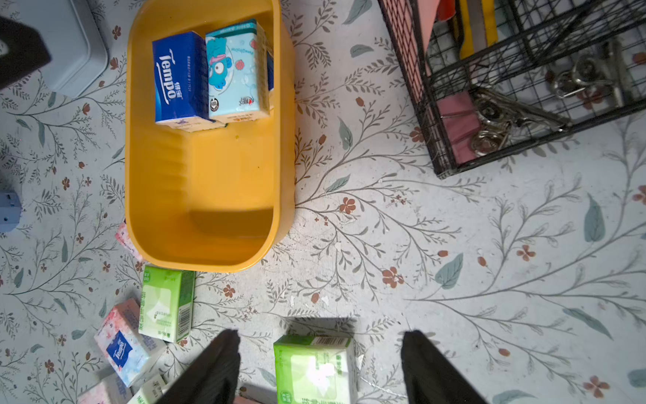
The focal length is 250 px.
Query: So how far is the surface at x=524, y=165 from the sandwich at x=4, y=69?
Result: Sandwich not found
